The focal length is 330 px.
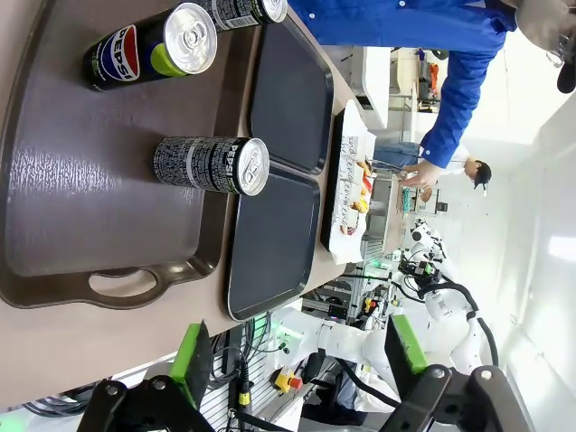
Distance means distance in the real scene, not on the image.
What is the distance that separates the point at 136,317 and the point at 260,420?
543 mm

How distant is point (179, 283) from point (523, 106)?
4.528 m

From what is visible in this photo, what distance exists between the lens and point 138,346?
327 millimetres

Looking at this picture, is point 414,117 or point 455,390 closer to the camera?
point 455,390

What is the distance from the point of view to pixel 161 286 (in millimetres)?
325

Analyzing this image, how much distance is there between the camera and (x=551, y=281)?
2679 mm

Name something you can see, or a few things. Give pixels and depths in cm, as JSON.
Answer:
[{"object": "brown tray", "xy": [51, 179], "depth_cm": 22.1}]

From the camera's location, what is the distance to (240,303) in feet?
1.701

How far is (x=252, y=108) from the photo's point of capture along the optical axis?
477mm

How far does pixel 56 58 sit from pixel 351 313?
8.008 feet

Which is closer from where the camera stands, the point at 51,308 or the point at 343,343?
the point at 51,308

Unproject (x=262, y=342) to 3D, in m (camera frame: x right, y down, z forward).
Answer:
(-0.076, 0.381, 0.933)

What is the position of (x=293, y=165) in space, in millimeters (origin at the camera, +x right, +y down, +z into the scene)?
(11, -99, 639)

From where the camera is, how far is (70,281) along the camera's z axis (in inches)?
9.53

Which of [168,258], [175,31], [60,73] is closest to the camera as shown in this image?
[175,31]

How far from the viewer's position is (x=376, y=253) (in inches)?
93.63

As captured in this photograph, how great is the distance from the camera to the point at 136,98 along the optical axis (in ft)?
0.944

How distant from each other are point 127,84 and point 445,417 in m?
0.280
